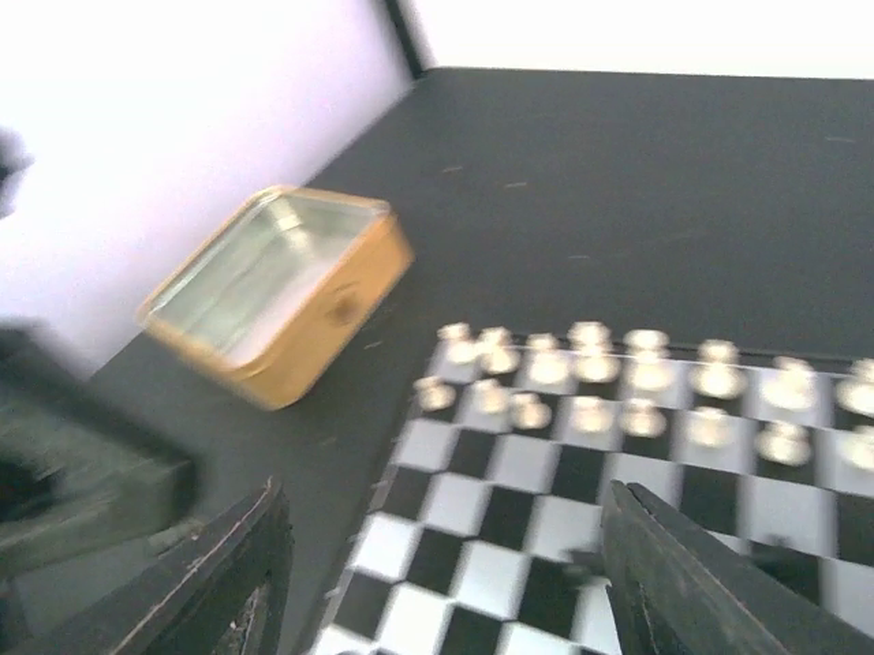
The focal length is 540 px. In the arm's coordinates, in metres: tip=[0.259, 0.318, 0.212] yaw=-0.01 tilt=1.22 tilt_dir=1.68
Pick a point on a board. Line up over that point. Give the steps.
Board: at (484, 501)
Going straight down, the gripper lands: below the picture
Error right in the picture ≈ -0.039 m
Error up in the picture ≈ 0.091 m
Picture right, in the arm's axes = (cos(yaw), sin(yaw)) = (cos(-0.01), sin(-0.01)) = (1.000, -0.010)
Picture up, in the arm's axes = (-sin(yaw), cos(yaw)) = (0.010, 1.000)
Move = error right · picture right + error up · picture up = -0.039 · (1.000, -0.010) + 0.091 · (0.010, 1.000) = (-0.038, 0.091) m
Target = tip + move = (0.259, 0.318) + (-0.038, 0.091) = (0.221, 0.409) m
Distance to move = √((-0.038)² + 0.091²) = 0.099 m
Already lined up (within 0.02 m)? 0.099 ≥ 0.02, so no
